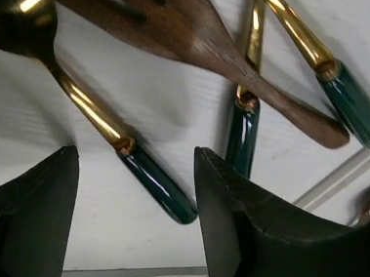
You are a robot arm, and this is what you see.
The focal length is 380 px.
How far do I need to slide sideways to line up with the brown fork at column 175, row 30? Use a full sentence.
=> The off-center distance of the brown fork at column 175, row 30 from the gripper centerline is 13 mm right.
